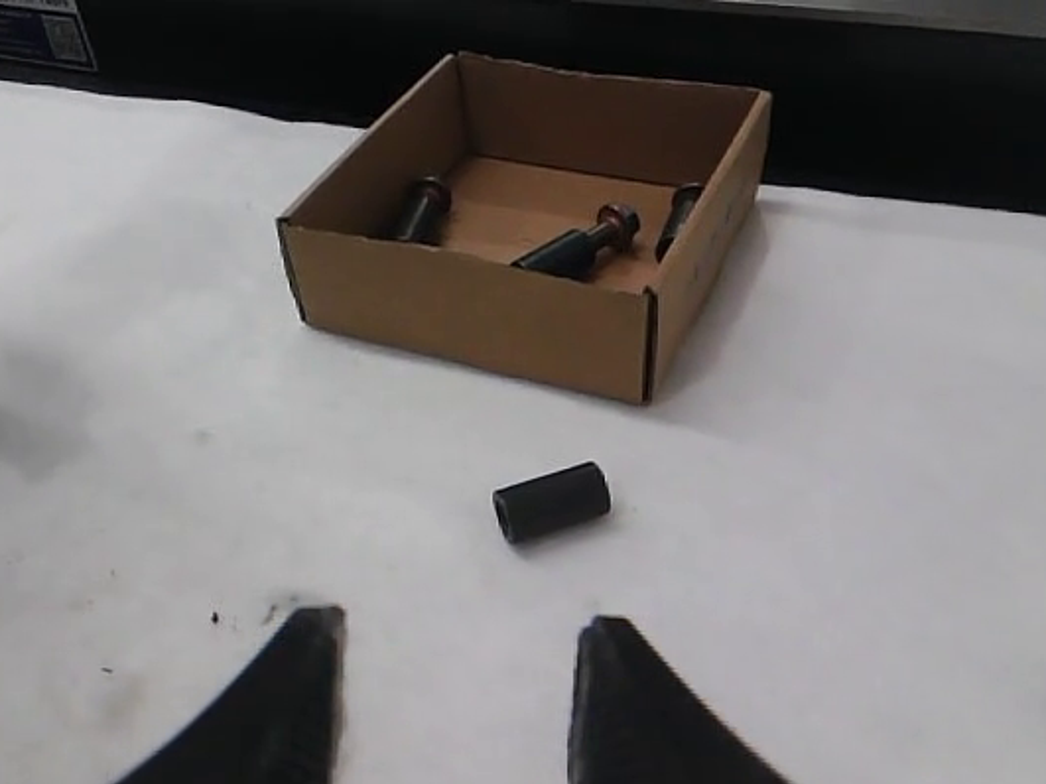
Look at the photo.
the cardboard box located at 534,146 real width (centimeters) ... 16.1
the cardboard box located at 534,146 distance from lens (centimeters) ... 46.3
